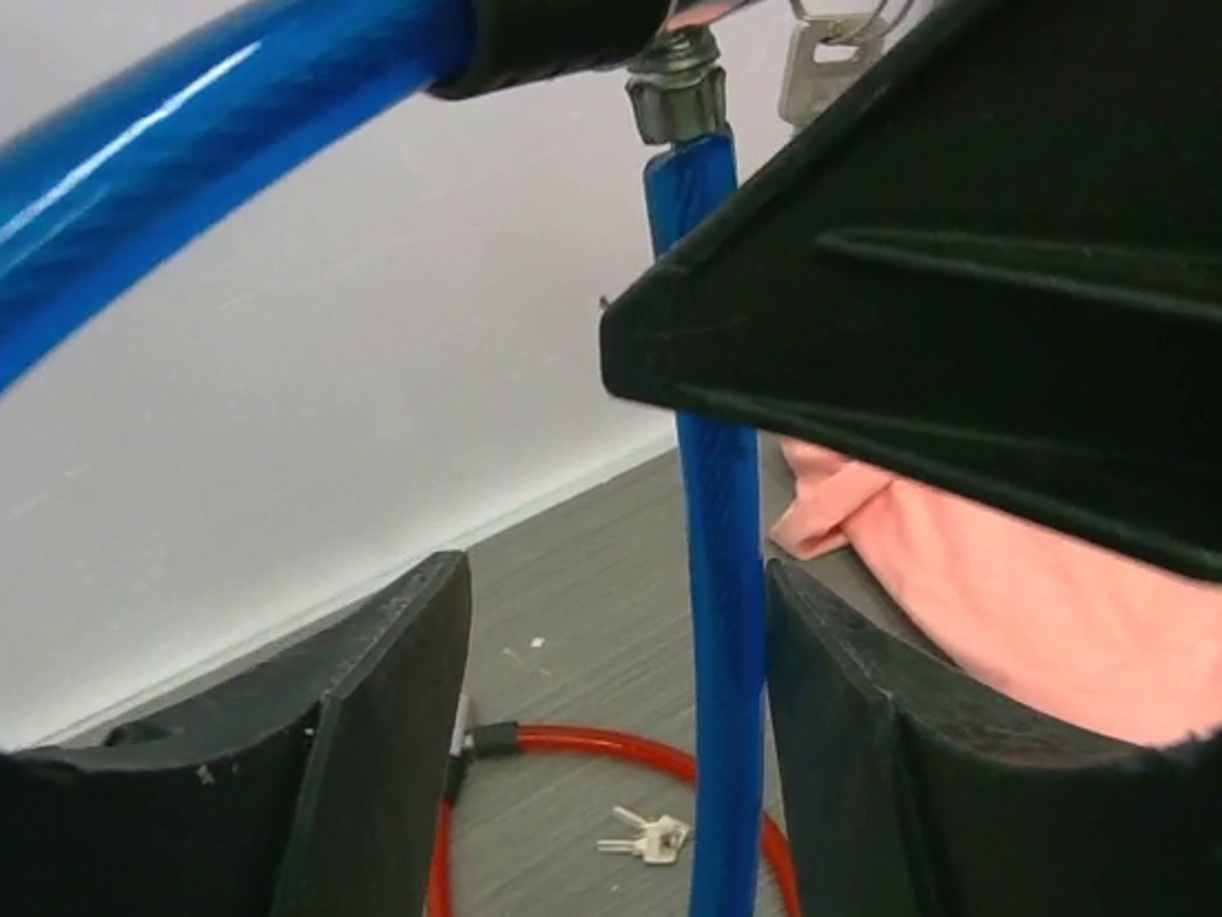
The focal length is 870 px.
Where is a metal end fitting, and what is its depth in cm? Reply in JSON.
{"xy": [676, 74], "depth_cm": 10.2}
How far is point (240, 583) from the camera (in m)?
0.57
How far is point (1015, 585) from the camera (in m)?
0.49
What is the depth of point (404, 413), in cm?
57.1
